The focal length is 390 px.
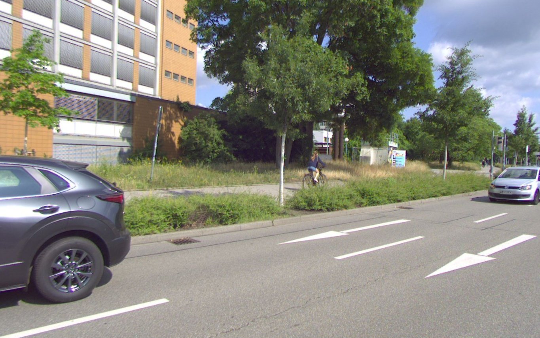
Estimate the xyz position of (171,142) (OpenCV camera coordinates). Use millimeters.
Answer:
(-7397, -1943, 29531)

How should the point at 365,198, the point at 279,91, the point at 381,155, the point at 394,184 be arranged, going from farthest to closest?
1. the point at 381,155
2. the point at 394,184
3. the point at 365,198
4. the point at 279,91

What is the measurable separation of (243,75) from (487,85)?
44.2ft

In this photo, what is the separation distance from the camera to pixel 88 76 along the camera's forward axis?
3775cm

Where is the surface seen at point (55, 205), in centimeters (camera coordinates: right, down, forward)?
(-224, 37, 408)

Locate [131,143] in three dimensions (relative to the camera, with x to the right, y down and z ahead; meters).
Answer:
(-9.21, -1.64, 26.09)

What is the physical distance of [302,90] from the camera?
10.1 m

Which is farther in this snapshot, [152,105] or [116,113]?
[152,105]

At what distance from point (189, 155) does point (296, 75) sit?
68.8 feet

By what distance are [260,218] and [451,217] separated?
5.60 meters

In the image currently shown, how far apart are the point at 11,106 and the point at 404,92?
1937cm

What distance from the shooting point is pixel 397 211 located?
12.3 metres

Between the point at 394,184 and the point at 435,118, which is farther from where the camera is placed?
the point at 435,118

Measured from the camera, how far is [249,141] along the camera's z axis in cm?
3374

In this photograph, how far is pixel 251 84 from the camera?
34.3 feet

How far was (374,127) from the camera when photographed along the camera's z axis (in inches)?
1103

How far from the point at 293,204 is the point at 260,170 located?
460 inches

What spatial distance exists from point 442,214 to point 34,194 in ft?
35.3

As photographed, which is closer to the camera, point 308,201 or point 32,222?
point 32,222

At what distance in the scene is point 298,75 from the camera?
9898 millimetres

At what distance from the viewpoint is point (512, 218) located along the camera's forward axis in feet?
36.1

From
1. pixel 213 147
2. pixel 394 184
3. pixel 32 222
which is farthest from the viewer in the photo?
pixel 213 147

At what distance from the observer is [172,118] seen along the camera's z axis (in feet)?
96.5
